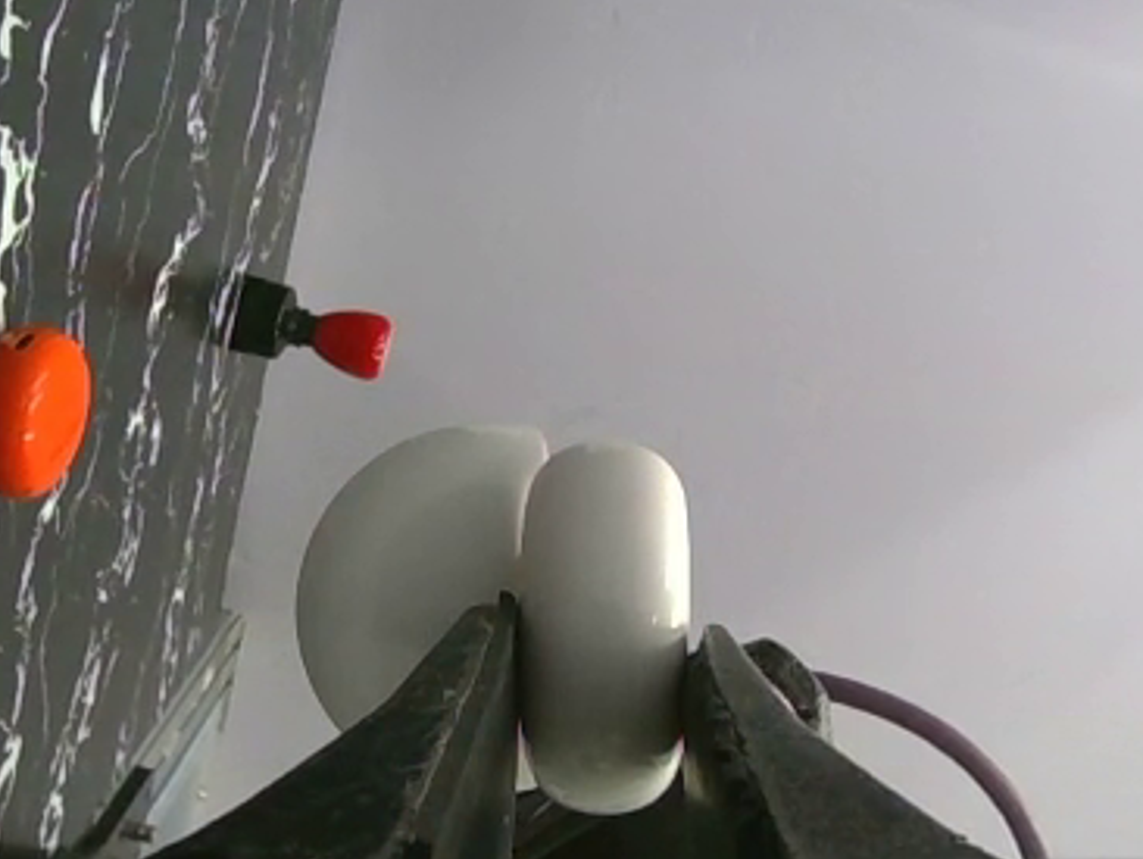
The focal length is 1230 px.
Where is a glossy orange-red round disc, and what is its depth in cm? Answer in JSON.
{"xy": [32, 385], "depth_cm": 33.0}
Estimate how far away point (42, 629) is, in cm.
44.3
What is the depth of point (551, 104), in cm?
74.4
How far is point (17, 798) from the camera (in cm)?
45.8
